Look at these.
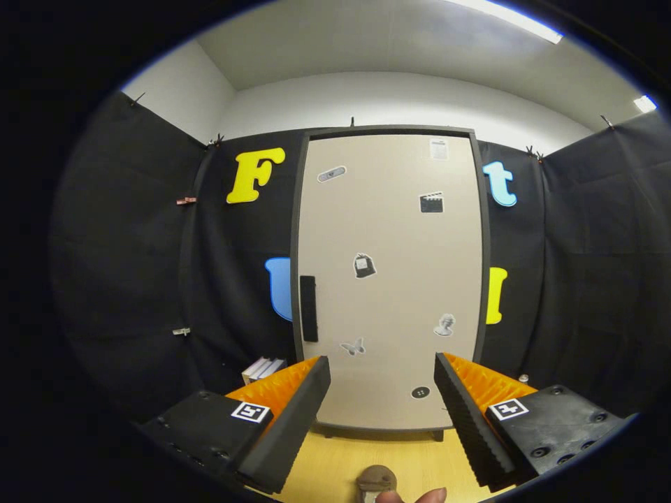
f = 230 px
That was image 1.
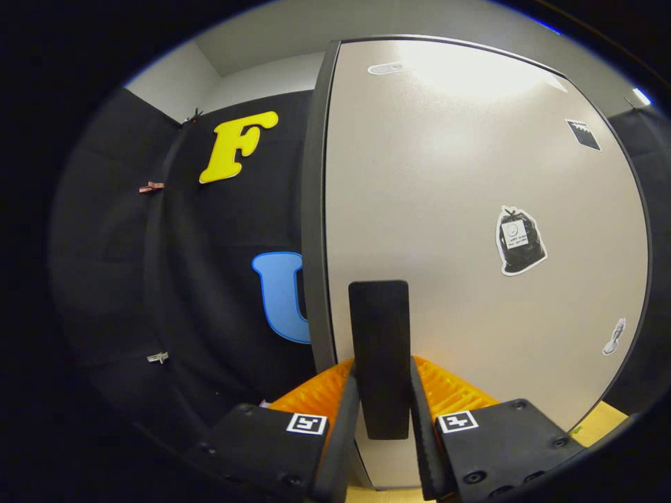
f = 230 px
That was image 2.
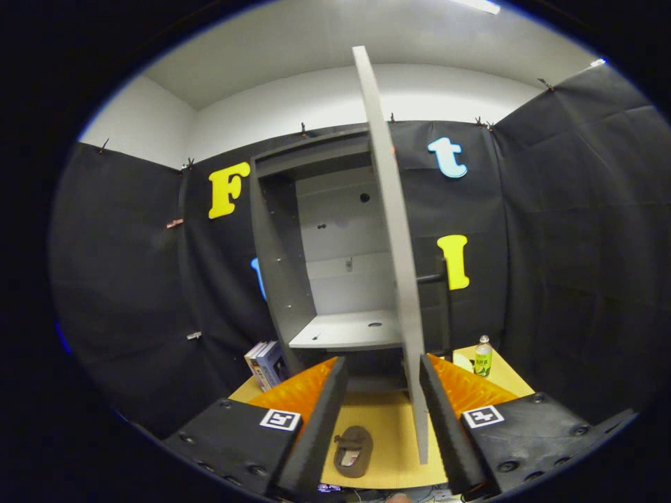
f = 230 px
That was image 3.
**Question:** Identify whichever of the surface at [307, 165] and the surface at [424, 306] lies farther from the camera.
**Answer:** the surface at [424, 306]

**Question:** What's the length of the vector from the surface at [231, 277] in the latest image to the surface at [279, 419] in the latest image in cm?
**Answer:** 113.9 cm

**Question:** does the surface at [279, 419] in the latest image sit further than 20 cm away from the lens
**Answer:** no

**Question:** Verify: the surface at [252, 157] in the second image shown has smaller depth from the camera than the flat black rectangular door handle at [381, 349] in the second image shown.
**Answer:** no

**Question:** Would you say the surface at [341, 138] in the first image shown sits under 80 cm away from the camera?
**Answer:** yes

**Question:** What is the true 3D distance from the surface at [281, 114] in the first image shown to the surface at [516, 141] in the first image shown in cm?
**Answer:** 148.7 cm

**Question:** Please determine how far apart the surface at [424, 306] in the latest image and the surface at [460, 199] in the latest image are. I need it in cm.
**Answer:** 63.7 cm

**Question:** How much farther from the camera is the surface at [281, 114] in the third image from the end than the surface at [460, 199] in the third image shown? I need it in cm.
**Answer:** 16.0 cm

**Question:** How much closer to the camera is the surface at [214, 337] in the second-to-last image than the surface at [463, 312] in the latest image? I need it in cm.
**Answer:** 31.2 cm

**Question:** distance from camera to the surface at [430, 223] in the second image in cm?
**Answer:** 14.4 cm

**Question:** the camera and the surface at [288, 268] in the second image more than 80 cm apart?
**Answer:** no

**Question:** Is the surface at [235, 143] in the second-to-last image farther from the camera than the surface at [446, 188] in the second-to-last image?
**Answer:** yes

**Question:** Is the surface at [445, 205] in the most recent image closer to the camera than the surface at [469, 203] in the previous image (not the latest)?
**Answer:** no

